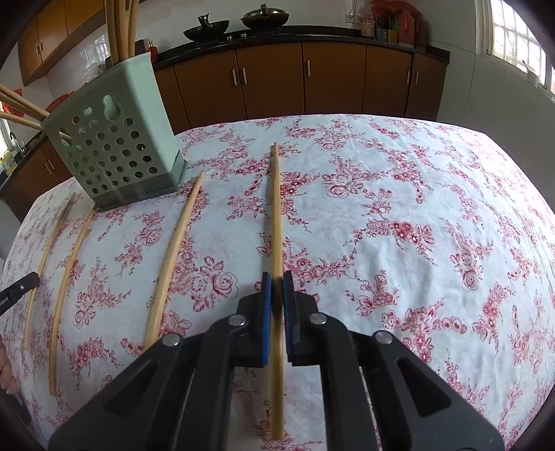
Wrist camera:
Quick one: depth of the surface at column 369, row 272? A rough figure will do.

0.13 meters or so.

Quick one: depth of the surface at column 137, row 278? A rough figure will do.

0.14 meters or so.

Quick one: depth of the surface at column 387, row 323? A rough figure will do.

0.10 meters or so.

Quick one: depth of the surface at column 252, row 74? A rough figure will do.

0.98 meters or so.

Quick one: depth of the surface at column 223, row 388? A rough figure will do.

0.05 meters or so.

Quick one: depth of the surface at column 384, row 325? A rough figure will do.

0.10 meters or so.

